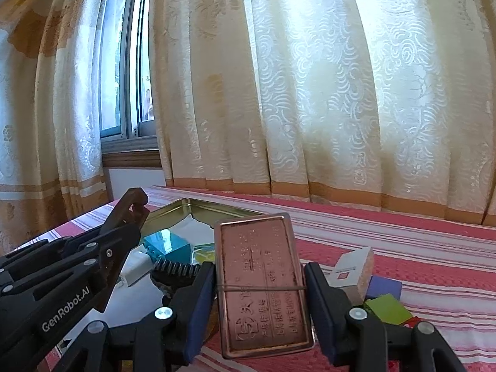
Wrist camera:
The width of the copper tin seen at (261, 319) is 41 millimetres.
Of the copper tin seen at (261, 319) and the purple block, the one farther from the camera is the purple block.
